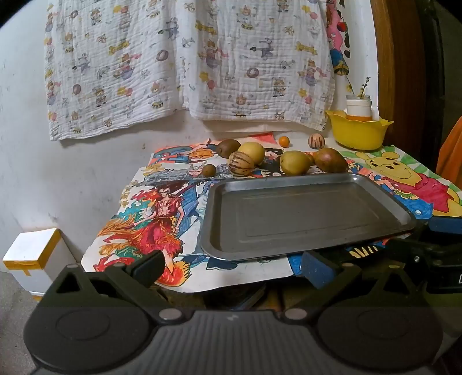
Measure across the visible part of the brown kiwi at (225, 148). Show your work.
Actual span ≈ 5.7 cm
Opposite edges: (218, 155), (235, 140)
Span in the image = √((235 − 218)² + (155 − 140)²) = 23 px
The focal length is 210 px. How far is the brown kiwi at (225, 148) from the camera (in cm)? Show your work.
Distance = focal length × actual span ÷ span in the image = 210 × 5.7 ÷ 23 = 52.0 cm
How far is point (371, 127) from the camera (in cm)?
46.9
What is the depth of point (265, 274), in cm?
21.0
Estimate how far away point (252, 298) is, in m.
0.20
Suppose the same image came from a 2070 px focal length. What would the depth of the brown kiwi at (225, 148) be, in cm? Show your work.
Distance = focal length × actual span ÷ span in the image = 2070 × 5.7 ÷ 23 = 513.0 cm
